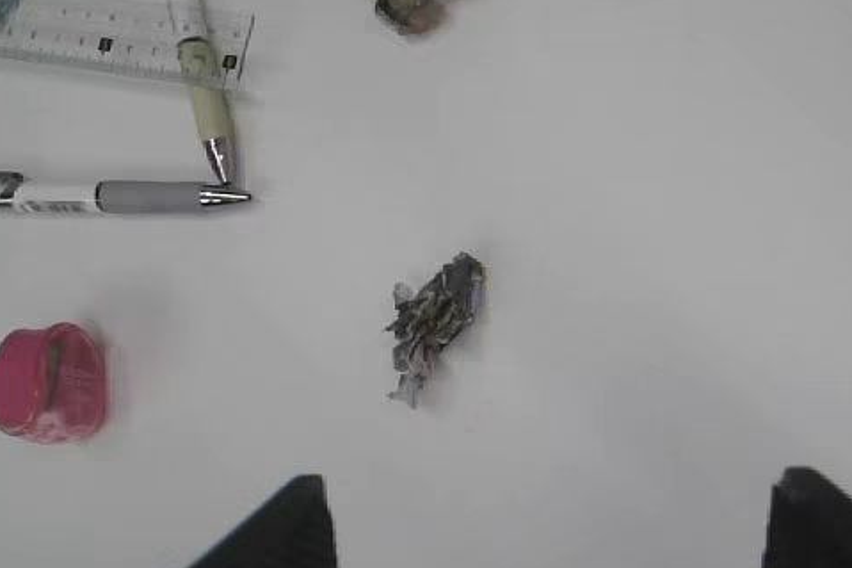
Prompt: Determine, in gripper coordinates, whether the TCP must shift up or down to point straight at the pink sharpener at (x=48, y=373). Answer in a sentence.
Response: To aim directly at the pink sharpener at (x=48, y=373), the end effector must shift, in its own frame, down.

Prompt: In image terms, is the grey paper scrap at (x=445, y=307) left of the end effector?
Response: Yes

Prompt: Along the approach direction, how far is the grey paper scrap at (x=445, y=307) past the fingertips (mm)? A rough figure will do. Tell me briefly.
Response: Something like 173 millimetres.

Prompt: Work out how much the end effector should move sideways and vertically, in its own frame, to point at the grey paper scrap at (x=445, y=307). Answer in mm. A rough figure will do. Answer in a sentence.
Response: You'd move 31 millimetres to the left and 48 millimetres down.

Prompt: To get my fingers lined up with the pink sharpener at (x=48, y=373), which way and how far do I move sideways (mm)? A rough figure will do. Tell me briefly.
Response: Probably 163 millimetres to the left.

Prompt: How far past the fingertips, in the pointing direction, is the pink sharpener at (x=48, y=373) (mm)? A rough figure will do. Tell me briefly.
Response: 165 millimetres or so.

